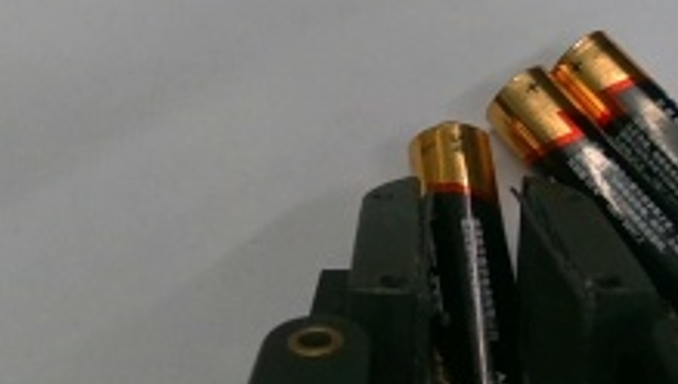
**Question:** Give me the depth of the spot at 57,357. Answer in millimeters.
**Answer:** Its depth is about 108 millimeters.

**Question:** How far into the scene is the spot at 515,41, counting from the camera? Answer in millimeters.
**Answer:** Estimated at 132 millimeters.

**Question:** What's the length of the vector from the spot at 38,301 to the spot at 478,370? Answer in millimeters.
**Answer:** Looks like 71 millimeters.

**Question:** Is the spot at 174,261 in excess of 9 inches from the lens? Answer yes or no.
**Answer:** no

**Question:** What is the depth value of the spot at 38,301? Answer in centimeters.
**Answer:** Roughly 11.2 centimeters from the viewpoint.

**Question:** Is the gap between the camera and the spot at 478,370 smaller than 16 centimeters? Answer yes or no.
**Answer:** yes

